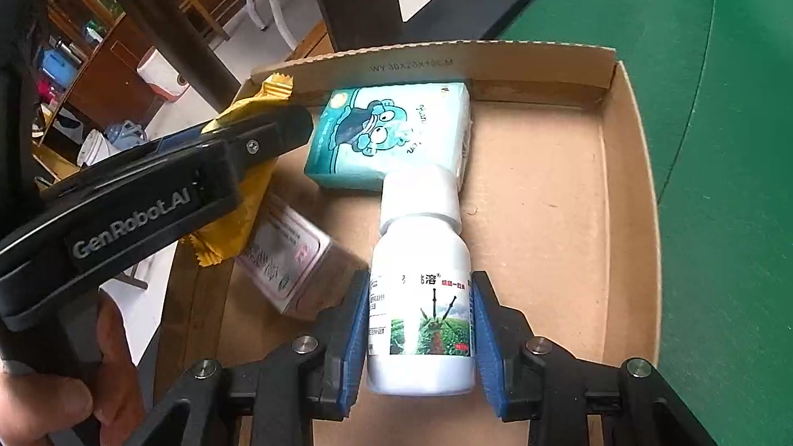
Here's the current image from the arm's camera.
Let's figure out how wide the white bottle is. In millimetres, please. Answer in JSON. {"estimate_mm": 32}
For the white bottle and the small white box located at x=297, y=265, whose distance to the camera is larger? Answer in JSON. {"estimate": "small white box"}
